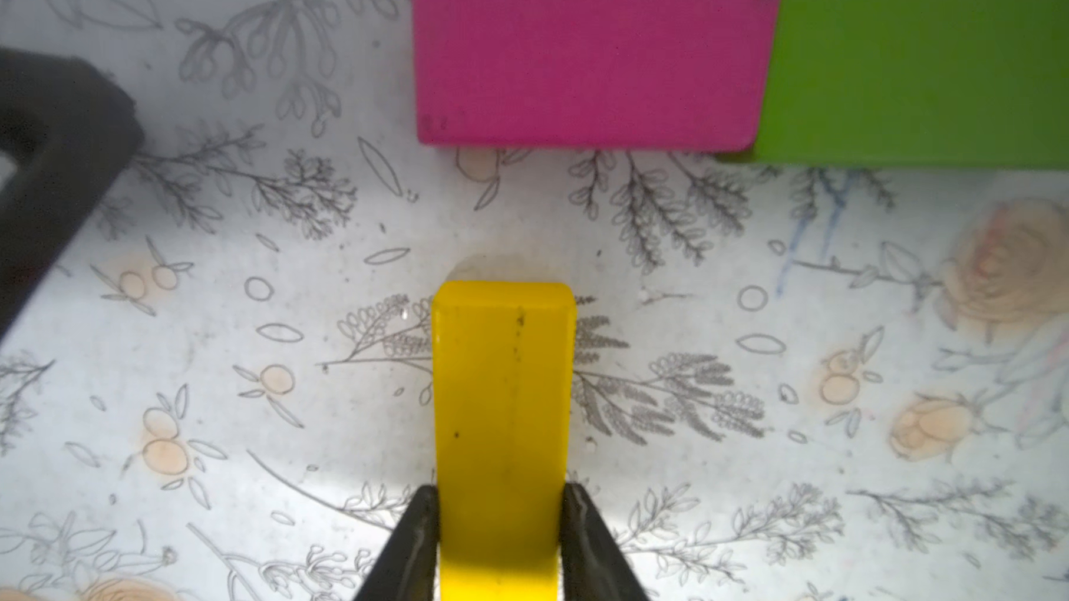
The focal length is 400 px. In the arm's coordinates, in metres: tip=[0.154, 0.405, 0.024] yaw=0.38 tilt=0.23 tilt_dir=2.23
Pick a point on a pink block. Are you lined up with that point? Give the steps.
Pink block: pixel (589, 47)
Spot straight below the gripper: (502, 506)
Offset right in the image ~ 0.015 m
Offset up in the image ~ 0.092 m
Image right, in the arm's axes = (cos(yaw), sin(yaw)) = (cos(0.38), sin(0.38)) = (0.929, 0.371)
Image up, in the arm's axes = (-sin(yaw), cos(yaw)) = (-0.371, 0.929)
Move = offset right * image right + offset up * image up = 0.015 * (0.929, 0.371) + 0.092 * (-0.371, 0.929) = (-0.020, 0.091) m
Goal = tip + move = (0.154, 0.405) + (-0.020, 0.091) = (0.134, 0.496) m
Length of the move = sqrt((-0.020)**2 + 0.091**2) = 0.093 m
Lined up (within 0.02 m)? 0.093 >= 0.02, so no
